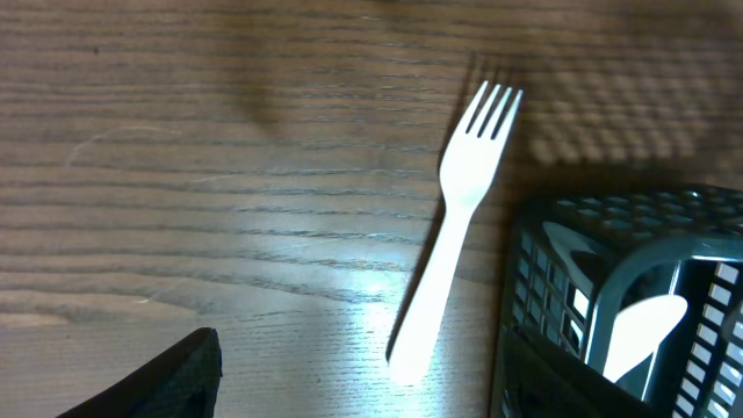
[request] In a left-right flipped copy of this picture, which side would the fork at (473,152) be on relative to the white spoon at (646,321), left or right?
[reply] right
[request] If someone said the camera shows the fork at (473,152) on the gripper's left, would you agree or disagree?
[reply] disagree
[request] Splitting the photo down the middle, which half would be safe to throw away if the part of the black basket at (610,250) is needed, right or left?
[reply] left
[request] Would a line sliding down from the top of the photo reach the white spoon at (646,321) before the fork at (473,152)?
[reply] no
